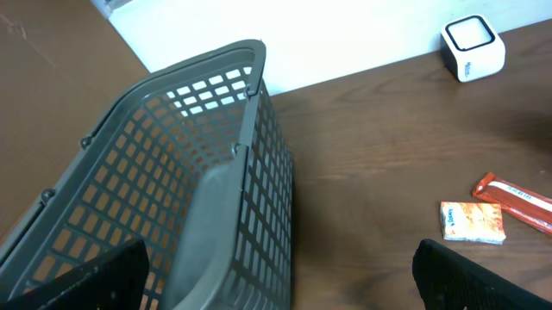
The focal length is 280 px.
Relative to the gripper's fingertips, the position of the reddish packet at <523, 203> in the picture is higher.
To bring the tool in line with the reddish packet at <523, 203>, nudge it right.
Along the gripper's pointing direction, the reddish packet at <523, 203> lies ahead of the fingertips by 245 mm.
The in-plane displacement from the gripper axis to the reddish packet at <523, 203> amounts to 341 mm right and 158 mm down.
